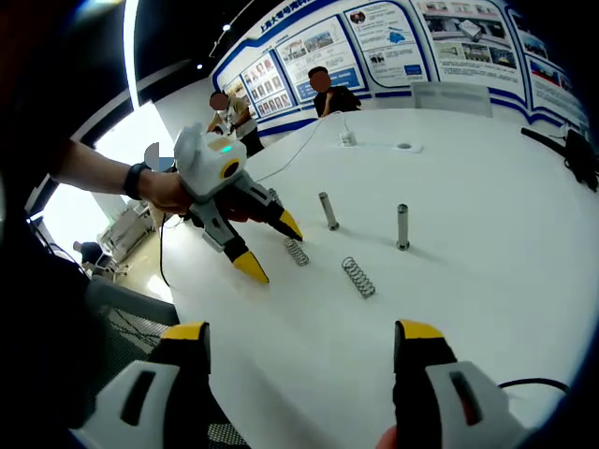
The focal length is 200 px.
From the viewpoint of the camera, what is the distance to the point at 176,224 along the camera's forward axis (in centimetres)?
58.2

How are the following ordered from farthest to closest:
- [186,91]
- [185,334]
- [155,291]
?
[186,91] > [155,291] > [185,334]

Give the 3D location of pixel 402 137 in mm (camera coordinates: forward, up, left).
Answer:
(462, 267, -283)

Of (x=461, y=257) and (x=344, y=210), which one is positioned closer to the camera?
(x=461, y=257)

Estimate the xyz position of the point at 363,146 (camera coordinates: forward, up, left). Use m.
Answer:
(0.493, 0.237, -0.168)

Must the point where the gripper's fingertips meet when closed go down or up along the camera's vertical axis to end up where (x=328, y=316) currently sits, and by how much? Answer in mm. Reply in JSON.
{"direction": "down", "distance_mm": 24}

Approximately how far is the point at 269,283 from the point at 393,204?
0.703 feet

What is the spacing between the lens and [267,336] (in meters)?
0.190

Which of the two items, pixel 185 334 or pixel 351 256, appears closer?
pixel 185 334

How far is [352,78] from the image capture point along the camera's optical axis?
5.628ft

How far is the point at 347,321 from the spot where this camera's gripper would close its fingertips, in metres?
0.068

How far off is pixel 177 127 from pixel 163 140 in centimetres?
43.9

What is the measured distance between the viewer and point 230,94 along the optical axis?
10.864 ft

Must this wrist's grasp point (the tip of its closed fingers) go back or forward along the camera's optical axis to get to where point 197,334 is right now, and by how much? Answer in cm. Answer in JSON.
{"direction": "back", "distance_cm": 4.0}

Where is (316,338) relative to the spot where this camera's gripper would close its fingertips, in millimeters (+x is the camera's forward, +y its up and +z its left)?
(46, -42, -9)

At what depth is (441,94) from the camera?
1.912 ft

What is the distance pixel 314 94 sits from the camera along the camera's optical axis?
2226 millimetres

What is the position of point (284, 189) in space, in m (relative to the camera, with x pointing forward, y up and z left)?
(0.444, 0.097, 0.041)

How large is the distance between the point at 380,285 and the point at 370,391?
109mm

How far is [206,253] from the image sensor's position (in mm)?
364

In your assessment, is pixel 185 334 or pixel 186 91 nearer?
pixel 185 334

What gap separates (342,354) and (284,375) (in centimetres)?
5.9

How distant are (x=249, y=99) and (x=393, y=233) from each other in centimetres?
401.6

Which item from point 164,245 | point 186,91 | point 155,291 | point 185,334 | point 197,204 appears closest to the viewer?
point 185,334

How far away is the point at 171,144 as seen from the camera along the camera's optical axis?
10.811 feet

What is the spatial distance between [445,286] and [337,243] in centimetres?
14.9

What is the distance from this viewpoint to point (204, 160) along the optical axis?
0.557 ft
